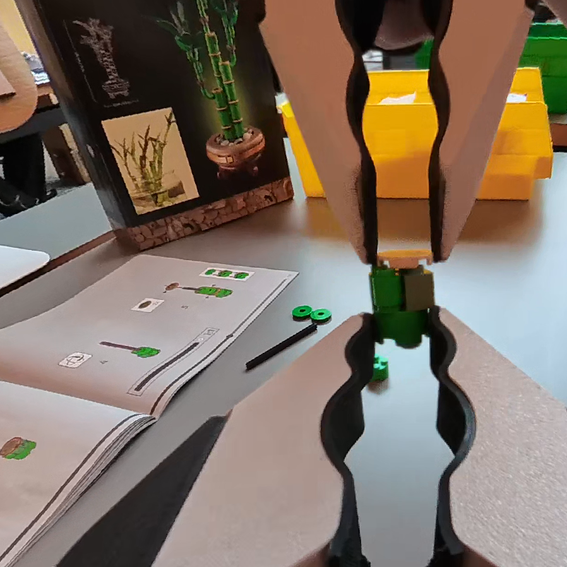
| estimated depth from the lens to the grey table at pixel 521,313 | 35.7 cm |
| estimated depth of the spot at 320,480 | 7.9 cm |
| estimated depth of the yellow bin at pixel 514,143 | 50.9 cm |
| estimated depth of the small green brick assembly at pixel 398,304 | 13.3 cm |
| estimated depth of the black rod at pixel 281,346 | 37.1 cm |
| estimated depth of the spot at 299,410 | 9.6 cm |
